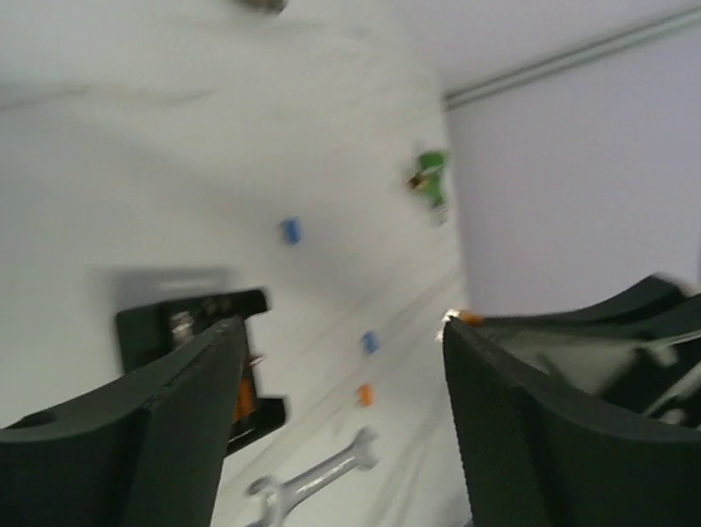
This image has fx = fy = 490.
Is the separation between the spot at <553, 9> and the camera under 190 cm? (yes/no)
yes

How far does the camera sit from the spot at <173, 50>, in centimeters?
31.8

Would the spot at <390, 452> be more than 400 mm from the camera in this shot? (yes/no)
yes

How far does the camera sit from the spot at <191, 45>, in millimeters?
333

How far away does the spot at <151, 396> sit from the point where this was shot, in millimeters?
86

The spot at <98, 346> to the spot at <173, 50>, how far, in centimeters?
19.7

